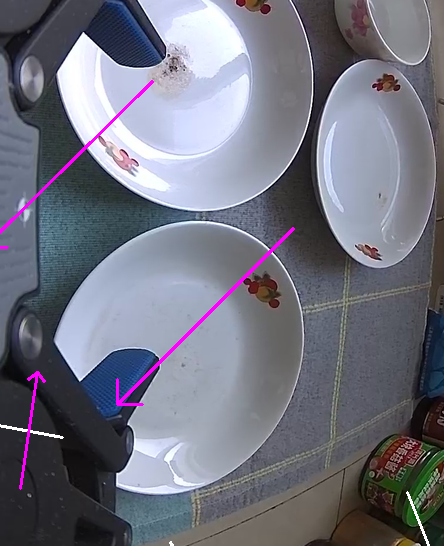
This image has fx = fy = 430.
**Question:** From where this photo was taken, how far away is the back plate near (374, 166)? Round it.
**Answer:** 0.38 meters

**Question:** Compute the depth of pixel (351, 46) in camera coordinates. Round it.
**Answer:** 0.34 meters

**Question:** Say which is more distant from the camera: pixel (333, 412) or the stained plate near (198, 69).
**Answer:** pixel (333, 412)

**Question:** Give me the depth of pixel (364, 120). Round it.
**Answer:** 0.37 meters

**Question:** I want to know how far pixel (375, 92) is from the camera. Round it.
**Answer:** 0.36 meters

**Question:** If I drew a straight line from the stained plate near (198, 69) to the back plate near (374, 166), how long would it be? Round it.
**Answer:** 0.20 meters

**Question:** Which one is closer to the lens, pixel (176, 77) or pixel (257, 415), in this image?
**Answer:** pixel (176, 77)

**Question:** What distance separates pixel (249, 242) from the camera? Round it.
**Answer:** 0.28 meters

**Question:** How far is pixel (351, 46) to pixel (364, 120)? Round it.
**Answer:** 0.07 meters

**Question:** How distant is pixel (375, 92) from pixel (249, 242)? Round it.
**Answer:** 0.21 meters

